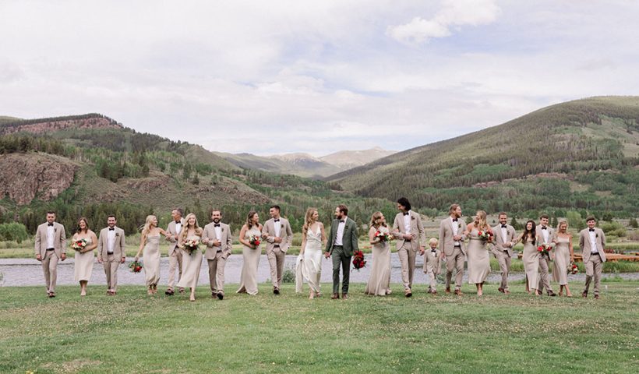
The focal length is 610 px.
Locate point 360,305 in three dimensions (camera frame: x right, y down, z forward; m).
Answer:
(1.26, 3.63, 18.59)

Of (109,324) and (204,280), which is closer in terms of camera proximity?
(109,324)

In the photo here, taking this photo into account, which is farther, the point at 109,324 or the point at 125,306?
the point at 125,306

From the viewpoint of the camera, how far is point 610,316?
16266mm

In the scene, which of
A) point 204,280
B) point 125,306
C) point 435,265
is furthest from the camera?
point 204,280

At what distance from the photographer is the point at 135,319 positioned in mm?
16844

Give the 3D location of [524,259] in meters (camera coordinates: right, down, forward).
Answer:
(7.89, 2.80, 23.25)

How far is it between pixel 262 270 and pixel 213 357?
4206 cm

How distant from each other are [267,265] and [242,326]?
4634cm

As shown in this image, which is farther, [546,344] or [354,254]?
[354,254]

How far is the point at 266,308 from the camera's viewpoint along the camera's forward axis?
60.6ft

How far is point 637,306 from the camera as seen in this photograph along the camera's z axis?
1906cm

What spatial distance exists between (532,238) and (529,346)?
34.9ft

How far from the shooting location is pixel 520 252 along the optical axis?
68062mm

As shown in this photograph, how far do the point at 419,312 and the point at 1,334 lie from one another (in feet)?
35.7

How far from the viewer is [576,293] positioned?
24.8 m

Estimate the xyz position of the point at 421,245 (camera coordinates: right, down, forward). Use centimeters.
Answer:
(348, 199, 2072)

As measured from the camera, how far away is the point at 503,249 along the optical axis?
23.2 meters

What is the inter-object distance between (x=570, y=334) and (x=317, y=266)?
8.97 meters

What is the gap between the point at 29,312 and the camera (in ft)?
60.6

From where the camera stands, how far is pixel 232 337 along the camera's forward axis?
45.7ft

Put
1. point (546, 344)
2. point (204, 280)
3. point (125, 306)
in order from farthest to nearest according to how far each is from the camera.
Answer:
1. point (204, 280)
2. point (125, 306)
3. point (546, 344)

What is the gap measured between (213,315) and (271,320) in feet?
6.50
